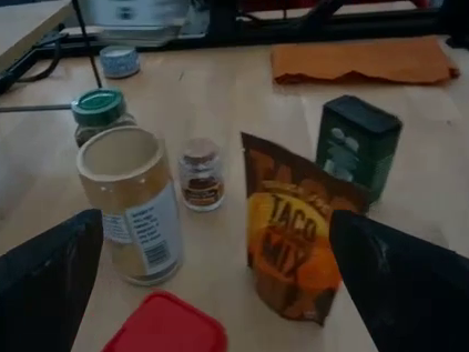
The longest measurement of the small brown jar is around 69 mm.
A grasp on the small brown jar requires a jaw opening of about 38 mm.
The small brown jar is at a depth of 315 mm.
